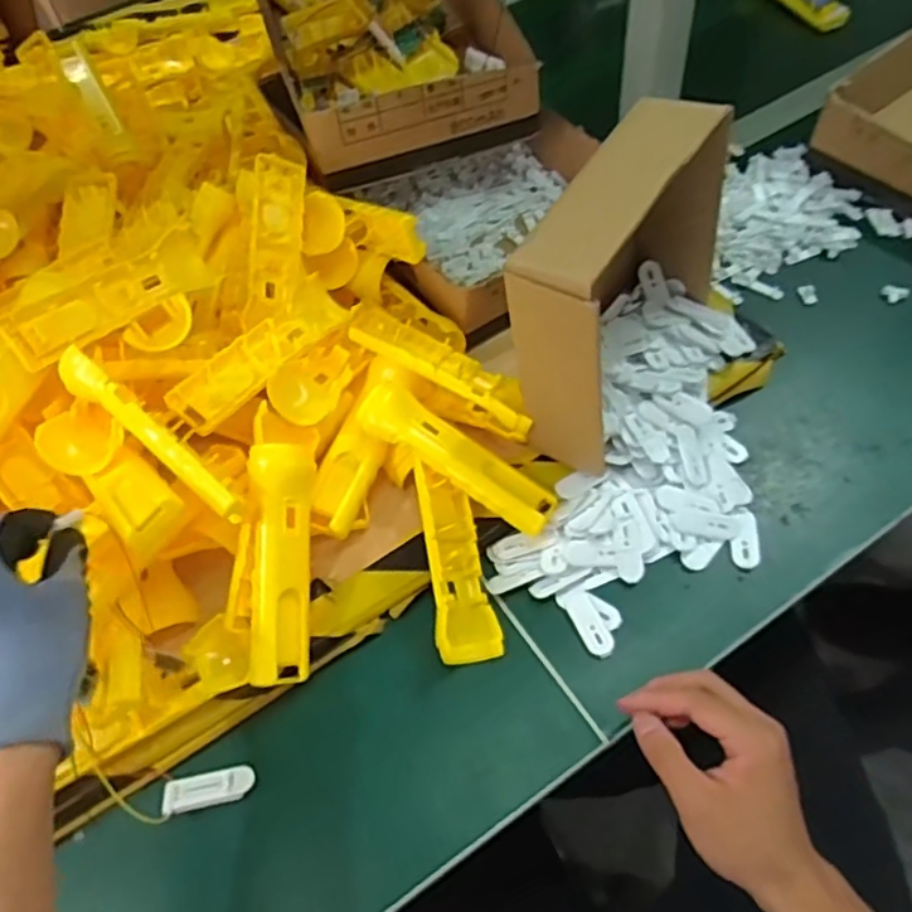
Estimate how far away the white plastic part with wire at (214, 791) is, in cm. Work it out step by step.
Opposite edges: (162, 800), (256, 778)
Real span: about 6.4 cm
Span in the image = sqrt((256 - 162)^2 + (800 - 778)^2) = 97 px
Focal length: about 730 px
Distance from the camera = focal length * real span / span in the image = 730 * 6.4 / 97 = 48.2 cm
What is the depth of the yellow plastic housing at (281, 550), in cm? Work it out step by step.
Opposite edges: (280, 443), (280, 685)
Real span: about 16.8 cm
Span in the image = 685 - 443 = 242 px
Distance from the camera = focal length * real span / span in the image = 730 * 16.8 / 242 = 50.7 cm
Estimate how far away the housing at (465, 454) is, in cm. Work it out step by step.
Opposite edges: (368, 398), (546, 517)
Real span: about 16.1 cm
Span in the image = sqrt((546 - 368)^2 + (517 - 398)^2) = 214 px
Distance from the camera = focal length * real span / span in the image = 730 * 16.1 / 214 = 54.9 cm
